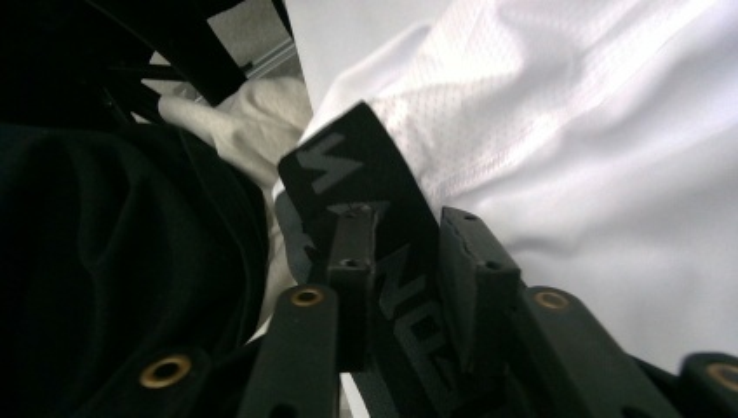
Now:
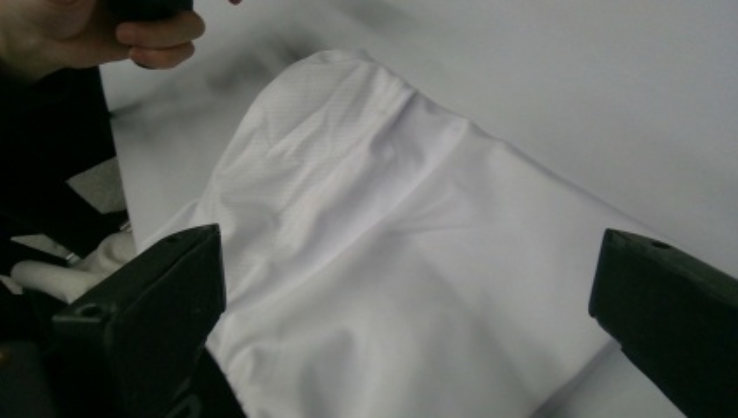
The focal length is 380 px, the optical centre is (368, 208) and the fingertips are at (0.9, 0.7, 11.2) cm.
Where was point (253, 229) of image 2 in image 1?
[544, 70]
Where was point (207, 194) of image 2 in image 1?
[460, 9]
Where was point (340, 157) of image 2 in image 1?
out of view
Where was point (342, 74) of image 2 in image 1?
out of view
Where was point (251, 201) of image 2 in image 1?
[543, 27]
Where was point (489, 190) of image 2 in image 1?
out of view
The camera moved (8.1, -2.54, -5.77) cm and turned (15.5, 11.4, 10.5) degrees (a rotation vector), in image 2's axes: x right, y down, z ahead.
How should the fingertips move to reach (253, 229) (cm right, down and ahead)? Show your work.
Match in image 1: (544, 70)
Lens distortion: small
Corrected for the turn = (544, 70) rotated by (-15.5, -11.4, -10.5) degrees = (436, 164)
Shift in x = 436 − 253 = 183 px
Pixels from centre = 436 − 368 = 68 px
Depth = (focal length × move right − pixels from centre × move ahead) ÷ shift = (380 × 8.1 − 68 × (-5.77)) ÷ 183 = (3078 − (-392.36)) ÷ 183 = 3470.36 ÷ 183 = 19.0 cm
Right of the camera = (x − centre x) × depth ÷ focal length = (253 − 368) × 19.0 ÷ 380 = -5.8 cm
Down from the camera = (y − centre y) × depth ÷ focal length = (229 − 208) × 19.0 ÷ 380 = 1.1 cm
Offset = (right, down, depth) − fingertips = (-5.8, 1.1, 19.0) − (0.9, 0.7, 11.2) = (-6.7, 0.4, 7.8) cm
Is that point where the fingertips would close? no
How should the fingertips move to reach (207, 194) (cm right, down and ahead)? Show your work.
Match in image 1: (460, 9)
Lens distortion: small
Corrected for the turn = (460, 9) rotated by (-15.5, -11.4, -10.5) degrees = (353, 123)
Shift in x = 353 − 207 = 146 px
Pixels from centre = 353 − 368 = -15 px
Depth = (focal length × move right − pixels from centre × move ahead) ÷ shift = (380 × 8.1 − (-15) × (-5.77)) ÷ 146 = (3078 − 86.55) ÷ 146 = 2991.45 ÷ 146 = 20.5 cm
Right of the camera = (x − centre x) × depth ÷ focal length = (207 − 368) × 20.5 ÷ 380 = -8.7 cm
Down from the camera = (y − centre y) × depth ÷ focal length = (194 − 208) × 20.5 ÷ 380 = -0.8 cm
Offset = (right, down, depth) − fingertips = (-8.7, -0.8, 20.5) − (0.9, 0.7, 11.2) = (-9.6, -1.5, 9.3) cm
Is that point where the fingertips would close? no
